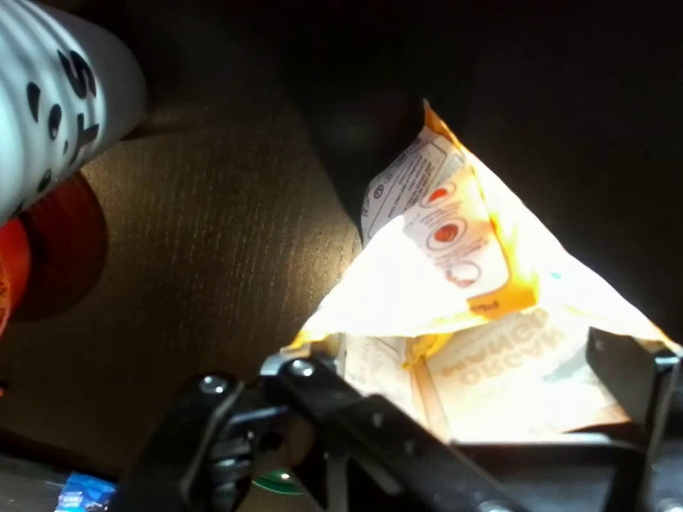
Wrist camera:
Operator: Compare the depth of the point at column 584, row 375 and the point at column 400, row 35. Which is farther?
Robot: The point at column 400, row 35 is more distant.
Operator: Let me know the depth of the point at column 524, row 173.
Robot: The camera is 29.9 cm from the point at column 524, row 173.
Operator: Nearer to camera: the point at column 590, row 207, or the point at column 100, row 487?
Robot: I'd say the point at column 590, row 207.
